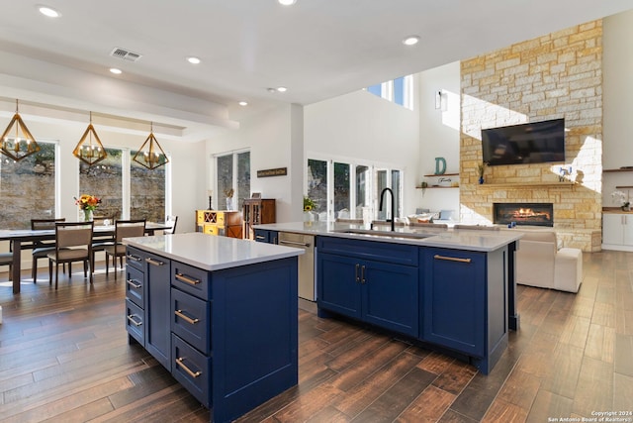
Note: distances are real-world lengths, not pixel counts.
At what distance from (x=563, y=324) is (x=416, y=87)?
9.47 m

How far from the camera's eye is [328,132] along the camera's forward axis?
7781 mm

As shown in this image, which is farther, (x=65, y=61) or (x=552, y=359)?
(x=65, y=61)

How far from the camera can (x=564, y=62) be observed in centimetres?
755

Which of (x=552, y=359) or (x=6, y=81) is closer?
(x=552, y=359)

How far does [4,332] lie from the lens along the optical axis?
3000mm

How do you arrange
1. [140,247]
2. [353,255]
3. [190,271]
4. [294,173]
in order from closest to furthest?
[190,271]
[140,247]
[353,255]
[294,173]

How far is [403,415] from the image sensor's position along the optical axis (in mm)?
1839

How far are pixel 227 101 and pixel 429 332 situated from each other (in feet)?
16.5

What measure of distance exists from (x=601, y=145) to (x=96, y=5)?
9.21 metres

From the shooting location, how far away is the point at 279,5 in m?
2.85

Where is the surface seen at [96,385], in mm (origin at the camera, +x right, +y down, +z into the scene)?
(-1436, 1136, 2146)

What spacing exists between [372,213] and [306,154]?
2.65m

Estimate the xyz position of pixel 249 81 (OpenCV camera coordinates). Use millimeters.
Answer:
(-953, -1850, 4699)

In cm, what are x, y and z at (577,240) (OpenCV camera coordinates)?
(563, 62, 711)

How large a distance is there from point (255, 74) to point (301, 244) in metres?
2.45

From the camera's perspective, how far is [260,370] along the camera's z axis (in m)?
1.95

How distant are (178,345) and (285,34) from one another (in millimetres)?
2990

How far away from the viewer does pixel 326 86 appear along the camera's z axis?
4918 millimetres

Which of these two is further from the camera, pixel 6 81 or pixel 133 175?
pixel 133 175

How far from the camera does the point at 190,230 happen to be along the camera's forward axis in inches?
318

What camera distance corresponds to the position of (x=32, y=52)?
151 inches

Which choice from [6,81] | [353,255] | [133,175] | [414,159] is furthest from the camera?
[414,159]
